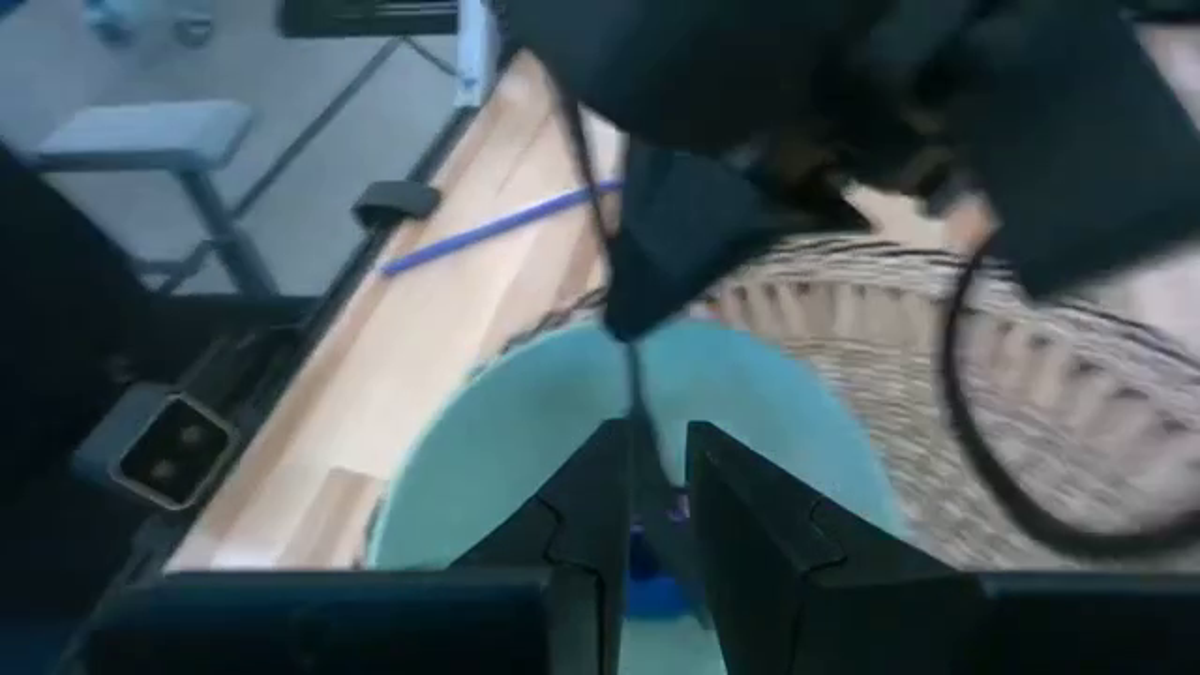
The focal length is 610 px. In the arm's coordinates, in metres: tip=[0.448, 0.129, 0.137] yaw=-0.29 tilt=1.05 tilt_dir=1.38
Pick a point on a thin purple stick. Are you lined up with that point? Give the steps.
Thin purple stick: pixel (499, 224)
Going straight down, the gripper lands at: (693, 622)
Offset right in the picture ≈ -0.100 m
Offset up in the picture ≈ 0.244 m
Picture right, in the arm's axes = (cos(yaw), sin(yaw)) = (cos(-0.29), sin(-0.29)) = (0.958, -0.286)
Picture up, in the arm's axes = (-sin(yaw), cos(yaw)) = (0.286, 0.958)
Move = offset right × picture right + offset up × picture up = -0.100 × (0.958, -0.286) + 0.244 × (0.286, 0.958) = (-0.026, 0.262) m
Target = tip + move = (0.448, 0.129) + (-0.026, 0.262) = (0.422, 0.391) m
Distance to move = √((-0.026)² + 0.262²) = 0.263 m
Lined up (within 0.02 m)? 0.263 ≥ 0.02, so no
